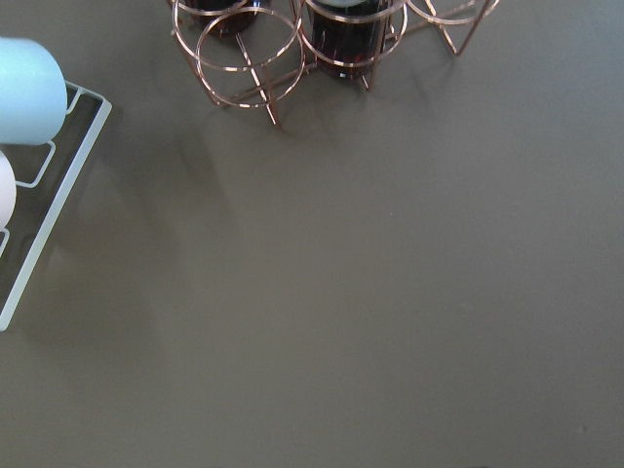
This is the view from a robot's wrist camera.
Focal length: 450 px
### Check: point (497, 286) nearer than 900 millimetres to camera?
yes

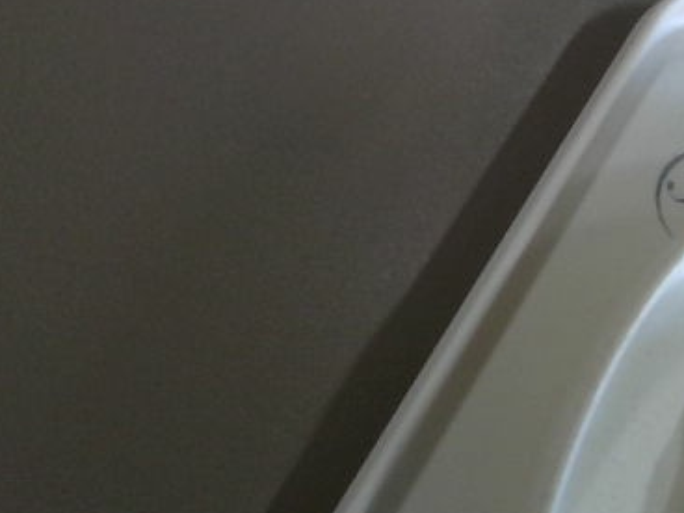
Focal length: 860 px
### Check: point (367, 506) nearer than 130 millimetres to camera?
no

